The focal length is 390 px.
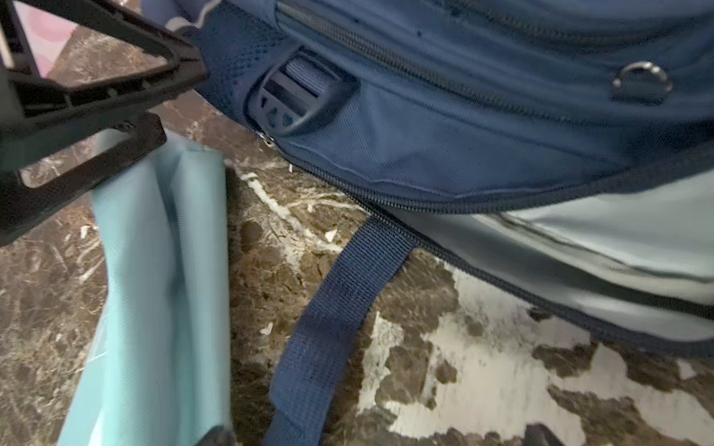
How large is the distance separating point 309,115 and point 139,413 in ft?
0.401

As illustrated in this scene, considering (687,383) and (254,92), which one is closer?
(687,383)

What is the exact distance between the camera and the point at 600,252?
0.394ft

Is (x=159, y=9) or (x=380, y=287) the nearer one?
(x=380, y=287)

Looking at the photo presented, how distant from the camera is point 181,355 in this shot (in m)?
0.175

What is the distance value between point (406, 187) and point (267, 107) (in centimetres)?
7.3

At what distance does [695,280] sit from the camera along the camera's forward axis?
4.31 inches

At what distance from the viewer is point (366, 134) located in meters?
0.156

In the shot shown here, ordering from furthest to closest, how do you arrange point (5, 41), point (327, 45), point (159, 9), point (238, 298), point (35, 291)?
point (35, 291), point (159, 9), point (238, 298), point (327, 45), point (5, 41)

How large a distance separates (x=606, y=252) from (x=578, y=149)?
0.103ft

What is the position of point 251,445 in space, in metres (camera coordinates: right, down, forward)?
(-0.046, 0.091, 0.179)

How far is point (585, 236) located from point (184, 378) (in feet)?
0.537

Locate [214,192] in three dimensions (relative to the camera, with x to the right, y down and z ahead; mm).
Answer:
(-76, -16, 212)

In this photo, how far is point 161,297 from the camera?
0.175 meters

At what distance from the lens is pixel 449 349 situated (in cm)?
15.6

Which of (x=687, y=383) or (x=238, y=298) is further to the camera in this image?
(x=238, y=298)

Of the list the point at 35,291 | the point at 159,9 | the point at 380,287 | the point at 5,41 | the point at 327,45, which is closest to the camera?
the point at 5,41

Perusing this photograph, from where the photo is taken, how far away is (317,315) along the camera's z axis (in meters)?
0.174

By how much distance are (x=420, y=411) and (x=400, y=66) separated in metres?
0.121

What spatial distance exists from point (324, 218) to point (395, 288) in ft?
0.177

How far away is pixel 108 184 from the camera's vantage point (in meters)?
0.180

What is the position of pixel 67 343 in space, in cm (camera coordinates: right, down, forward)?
(-17.9, 6.9, 25.4)

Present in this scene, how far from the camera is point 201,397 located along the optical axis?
17.0 cm
